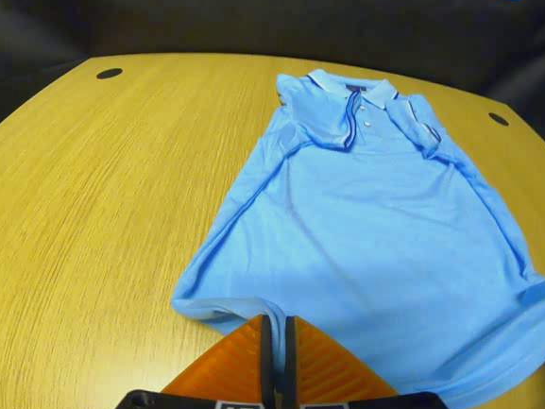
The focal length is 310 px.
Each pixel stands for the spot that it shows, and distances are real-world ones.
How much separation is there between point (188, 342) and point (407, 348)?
15.5 centimetres

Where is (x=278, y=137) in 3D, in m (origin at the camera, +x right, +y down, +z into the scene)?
(0.006, -0.083, 0.320)

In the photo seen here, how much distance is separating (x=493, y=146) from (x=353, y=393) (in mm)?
502

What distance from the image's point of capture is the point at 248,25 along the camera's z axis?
1.668ft

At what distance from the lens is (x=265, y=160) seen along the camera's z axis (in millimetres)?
297

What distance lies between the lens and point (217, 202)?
271 millimetres

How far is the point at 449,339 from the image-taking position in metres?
0.18

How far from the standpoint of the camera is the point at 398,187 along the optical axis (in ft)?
0.98

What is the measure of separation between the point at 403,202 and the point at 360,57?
45.1cm

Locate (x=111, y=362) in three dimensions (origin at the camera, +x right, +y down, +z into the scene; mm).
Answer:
(-112, 123, 160)

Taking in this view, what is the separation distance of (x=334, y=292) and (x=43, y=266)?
0.25 metres

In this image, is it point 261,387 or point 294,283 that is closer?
point 261,387

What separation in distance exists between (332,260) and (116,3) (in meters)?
0.69

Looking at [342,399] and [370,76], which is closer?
[342,399]

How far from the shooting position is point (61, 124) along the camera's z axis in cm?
35.2

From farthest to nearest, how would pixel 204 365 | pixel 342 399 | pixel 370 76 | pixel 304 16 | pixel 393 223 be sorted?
pixel 370 76 > pixel 304 16 > pixel 393 223 > pixel 204 365 > pixel 342 399

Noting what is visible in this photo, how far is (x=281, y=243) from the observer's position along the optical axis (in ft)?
0.79

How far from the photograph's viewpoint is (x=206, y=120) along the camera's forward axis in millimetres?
369

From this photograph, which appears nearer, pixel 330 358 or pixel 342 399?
pixel 342 399

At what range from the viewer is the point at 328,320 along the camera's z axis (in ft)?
0.65

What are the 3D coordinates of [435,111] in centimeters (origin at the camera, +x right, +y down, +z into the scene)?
(29.1, -18.8, 46.0)

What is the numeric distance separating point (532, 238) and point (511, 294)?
0.395 ft

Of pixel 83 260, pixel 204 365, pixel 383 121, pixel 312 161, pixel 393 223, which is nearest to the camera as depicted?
pixel 204 365
